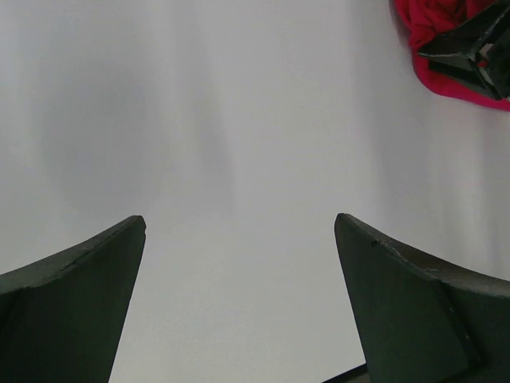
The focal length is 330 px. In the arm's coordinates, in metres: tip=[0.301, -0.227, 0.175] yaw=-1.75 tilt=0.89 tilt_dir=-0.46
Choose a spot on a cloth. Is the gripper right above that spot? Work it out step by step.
Cloth: pixel (431, 4)
Going straight down, the gripper lands at: (183, 196)
Gap right in the image ≈ 0.267 m
Gap up in the image ≈ 0.200 m
Image right, in the arm's axes = (cos(yaw), sin(yaw)) = (cos(-1.75), sin(-1.75)) = (-0.178, -0.984)
Image up, in the arm's axes = (-sin(yaw), cos(yaw)) = (0.984, -0.178)
Move = gap right · image right + gap up · image up = 0.267 · (-0.178, -0.984) + 0.200 · (0.984, -0.178) = (0.149, -0.298) m
Goal = tip + move = (0.301, -0.227) + (0.149, -0.298) = (0.450, -0.525) m
Length of the move = √(0.149² + (-0.298)²) = 0.333 m
Lined up (within 0.02 m)? 0.333 ≥ 0.02, so no
